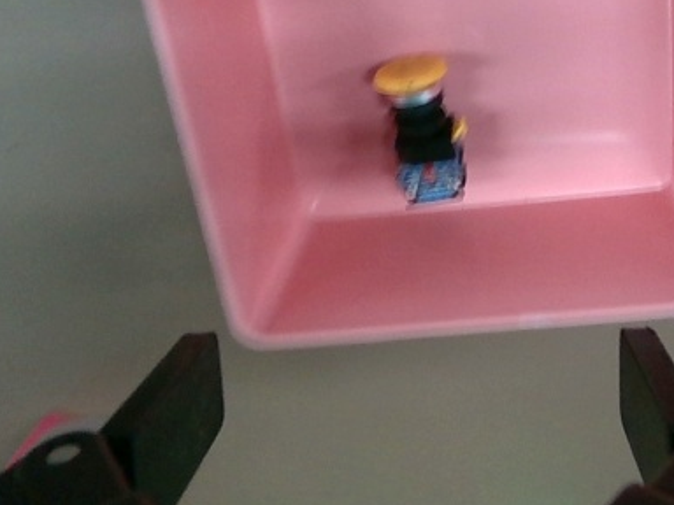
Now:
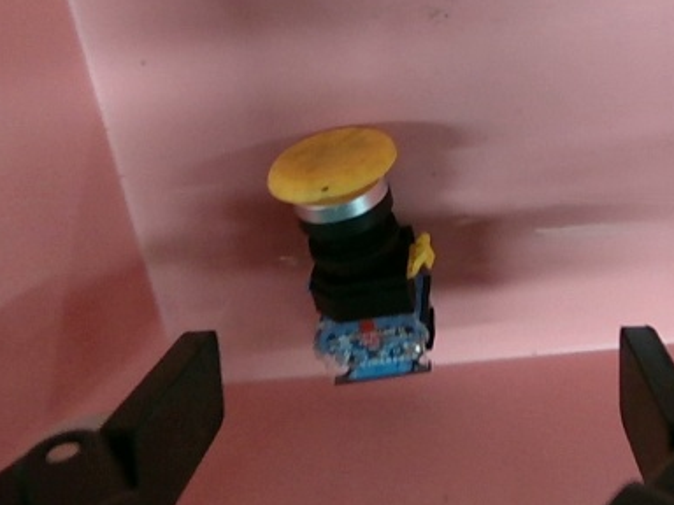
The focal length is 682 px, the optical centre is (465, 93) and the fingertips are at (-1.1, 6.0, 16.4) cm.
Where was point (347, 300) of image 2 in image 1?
[418, 150]
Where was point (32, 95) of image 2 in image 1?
[237, 26]
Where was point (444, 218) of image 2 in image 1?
[473, 110]
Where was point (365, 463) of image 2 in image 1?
[427, 248]
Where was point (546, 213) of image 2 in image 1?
[533, 110]
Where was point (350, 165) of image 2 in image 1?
[423, 71]
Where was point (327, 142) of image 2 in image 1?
[406, 60]
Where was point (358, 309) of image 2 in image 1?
[424, 156]
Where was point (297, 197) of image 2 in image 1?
[393, 88]
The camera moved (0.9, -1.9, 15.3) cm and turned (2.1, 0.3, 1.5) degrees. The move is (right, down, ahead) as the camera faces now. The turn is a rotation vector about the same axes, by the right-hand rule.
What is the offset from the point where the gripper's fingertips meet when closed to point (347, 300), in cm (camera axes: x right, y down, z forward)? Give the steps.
Same point in image 1: (418, 150)
Lens distortion: small
With the camera's turn undone = (418, 150) rotated by (-2.1, -0.3, -1.5) degrees = (416, 177)
Shift in y = 177 - 300 = -123 px
Pixels from centre = 177 - 93 = 84 px
Depth = (focal length * move down - pixels from centre * move ahead) / shift = (682 * (-1.9) - 84 * 15.3) / (-123) = (-1295.8 - 1285.2) / (-123) = -2581 / (-123) = 21.0 cm
Right of the camera = (x - centre x) * depth / focal length = (347 - 465) * 21.0 / 682 = -3.6 cm
Down from the camera = (y - centre y) * depth / focal length = (300 - 93) * 21.0 / 682 = 6.4 cm
Offset = (right, down, depth) - fingertips = (-3.6, 6.4, 21.0) - (-1.1, 6.0, 16.4) = (-2.5, 0.4, 4.6) cm
Between the fingers? no
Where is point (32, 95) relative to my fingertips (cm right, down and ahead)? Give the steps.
Same point in image 1: (237, 26)
Lens distortion: small
With the camera's turn undone = (237, 26) rotated by (-2.1, -0.3, -1.5) degrees = (232, 57)
Shift in x = 232 - 32 = 200 px
Pixels from centre = 232 - 465 = -233 px
Depth = (focal length * move right - pixels from centre * move ahead) / shift = (682 * 0.9 - (-233) * 15.3) / 200 = (613.8 - (-3564.9)) / 200 = 4178.7 / 200 = 20.9 cm
Right of the camera = (x - centre x) * depth / focal length = (32 - 465) * 20.9 / 682 = -13.3 cm
Down from the camera = (y - centre y) * depth / focal length = (95 - 93) * 20.9 / 682 = 0.1 cm
Offset = (right, down, depth) - fingertips = (-13.3, 0.1, 20.9) - (-1.1, 6.0, 16.4) = (-12.2, -5.9, 4.5) cm
Between the fingers? no
